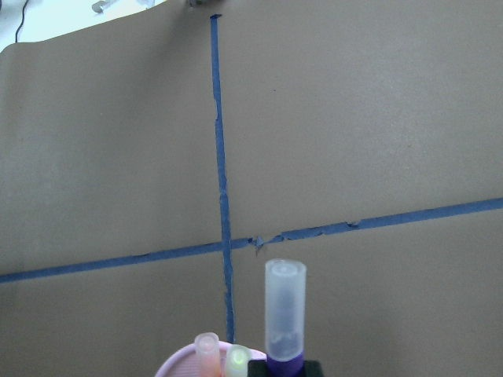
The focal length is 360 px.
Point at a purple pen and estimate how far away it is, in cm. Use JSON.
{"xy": [285, 275], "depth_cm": 13.1}
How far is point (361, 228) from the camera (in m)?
0.357
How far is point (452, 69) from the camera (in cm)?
40.3
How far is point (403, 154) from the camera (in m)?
0.377
